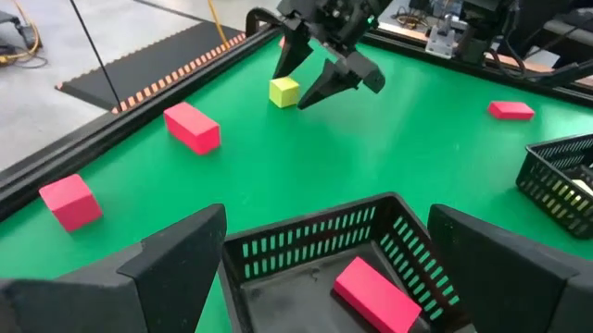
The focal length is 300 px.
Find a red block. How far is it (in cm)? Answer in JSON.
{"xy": [195, 129], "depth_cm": 32.5}
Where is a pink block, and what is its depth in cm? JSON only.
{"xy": [367, 290], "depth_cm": 22.9}
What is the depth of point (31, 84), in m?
1.80
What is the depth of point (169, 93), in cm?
38.8
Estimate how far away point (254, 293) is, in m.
0.23
